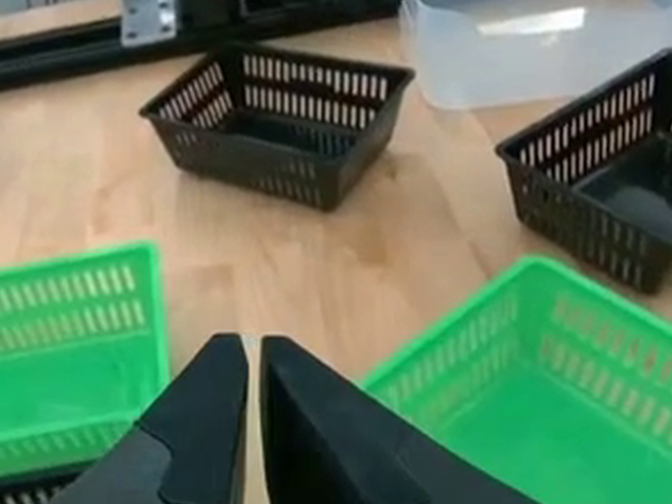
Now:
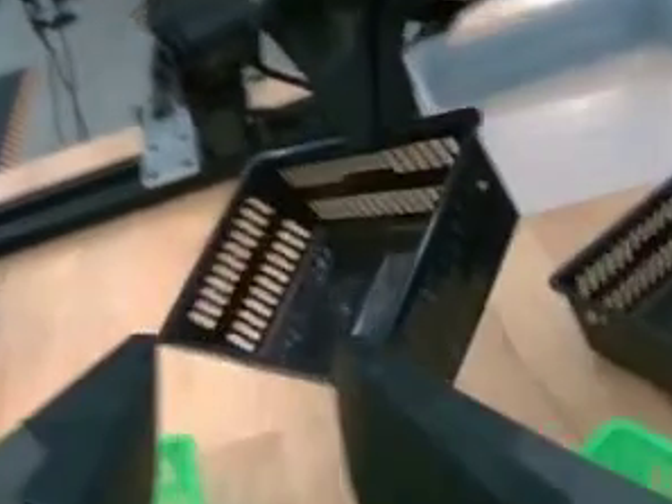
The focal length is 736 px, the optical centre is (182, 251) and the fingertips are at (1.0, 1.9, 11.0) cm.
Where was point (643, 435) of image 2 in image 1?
[556, 268]
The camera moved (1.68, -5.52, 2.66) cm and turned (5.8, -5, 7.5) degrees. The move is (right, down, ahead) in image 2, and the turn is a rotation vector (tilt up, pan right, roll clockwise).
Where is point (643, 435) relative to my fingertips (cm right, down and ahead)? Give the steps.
Same point in image 1: (556, 268)
Lens distortion: small
Corrected for the turn = (556, 268) rotated by (-5.8, 5, -7.5) degrees = (646, 289)
Shift in y = 289 - 435 = -146 px
Pixels from centre = 289 - 251 = 38 px
Depth = (focal length · move down - pixels from centre · move ahead) / shift = (736 · (-5.52) - 38 · 2.66) / (-146) = (-4062.72 - 101.08) / (-146) = -4163.8 / (-146) = 28.5 cm
Right of the camera ≈ 18.1 cm
Down from the camera ≈ 7.2 cm
From the fingertips = (right, down, depth) - fingertips = (18.1, 7.2, 28.5) - (1.0, 1.9, 11.0) = (17.1, 5.3, 17.5) cm
Would closing now pinch that exact spot? no
